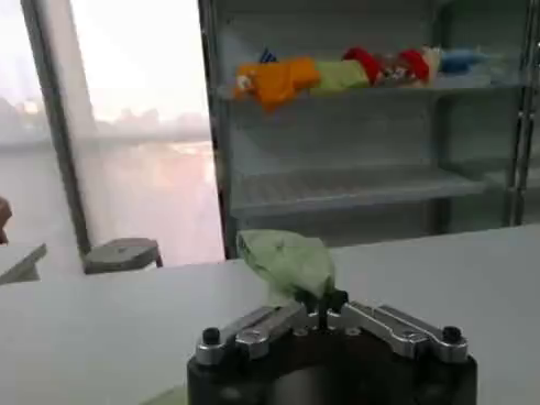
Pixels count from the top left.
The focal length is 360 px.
**Question:** depth of the spot at pixel x=32, y=76
A rough figure will do. Spell it out.
**Answer:** one hundred fifty-seven centimetres

**Question:** Which is the closer of the two, the spot at pixel x=158, y=256 or the spot at pixel x=465, y=228?
**Answer:** the spot at pixel x=465, y=228

**Question:** which is nearer, the spot at pixel x=363, y=80 or the spot at pixel x=0, y=163
**Answer:** the spot at pixel x=363, y=80

**Question:** How far is the spot at pixel x=341, y=241 from where the picture was taken? A rough figure will do. Spell it out.
**Answer:** one hundred sixty centimetres

**Question:** What is the Euclidean distance between the spot at pixel x=363, y=80 and the spot at pixel x=40, y=163? A rough figure will do. Spell it out.
**Answer:** one hundred forty-four centimetres

**Question:** If I drew a straight line from the spot at pixel x=158, y=256 to the spot at pixel x=0, y=163, how long would it be? A rough figure will do. Spell it out.
**Answer:** seventy-nine centimetres

**Question:** 300 centimetres — is the spot at pixel x=40, y=163 closer than that to the camera? (Y/N)
**Answer:** Y

